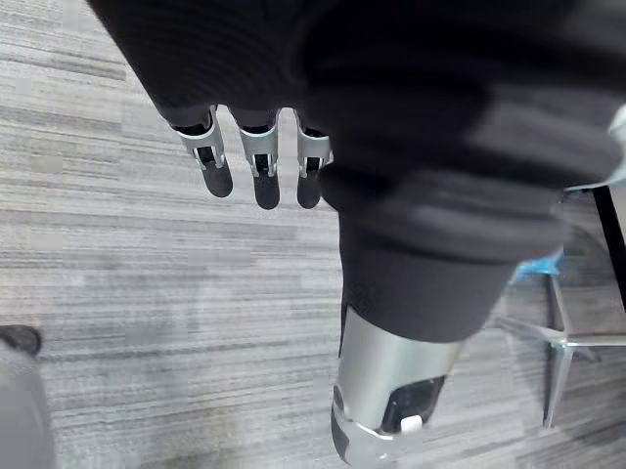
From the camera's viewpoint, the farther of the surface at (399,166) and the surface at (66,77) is the surface at (66,77).
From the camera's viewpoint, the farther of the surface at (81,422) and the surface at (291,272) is the surface at (291,272).
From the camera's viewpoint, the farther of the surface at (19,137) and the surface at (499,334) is the surface at (499,334).
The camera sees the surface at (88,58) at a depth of 56.7 cm.
